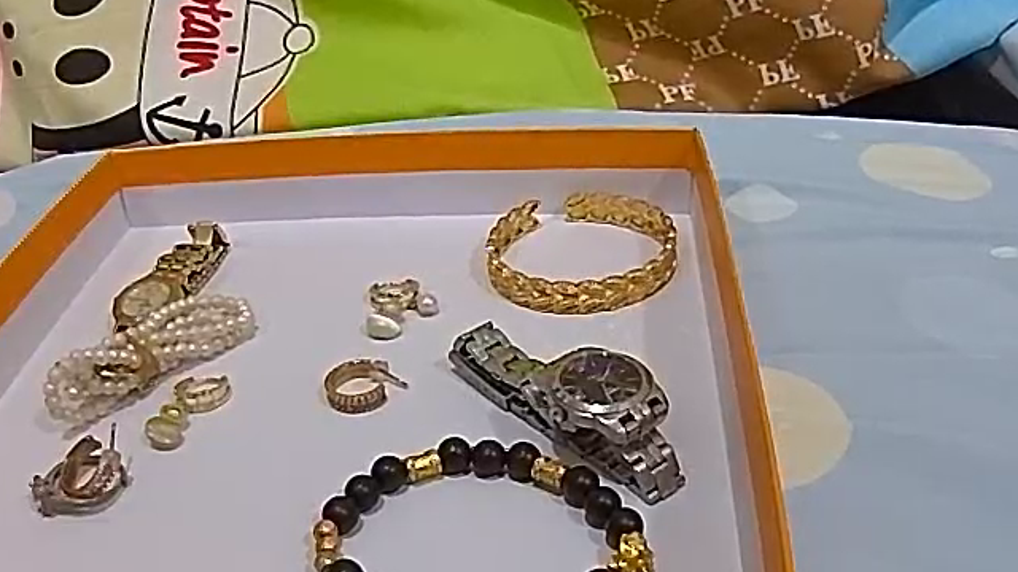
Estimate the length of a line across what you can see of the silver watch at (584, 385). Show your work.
Physical span ≈ 2.5 cm
Endpoints: (551, 440), (607, 348)
Span in pixels = √((607 - 551)² + (440 - 348)²) = 108 px
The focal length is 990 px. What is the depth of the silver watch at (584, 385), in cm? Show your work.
Distance = focal length · physical span / span in pixels = 990 · 2.5 / 108 = 22.9 cm
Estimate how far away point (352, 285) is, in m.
0.298
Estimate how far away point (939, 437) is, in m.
0.226
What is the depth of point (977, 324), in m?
0.264
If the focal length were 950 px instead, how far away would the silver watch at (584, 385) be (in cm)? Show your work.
Distance = focal length · physical span / span in pixels = 950 · 2.5 / 108 = 22.0 cm
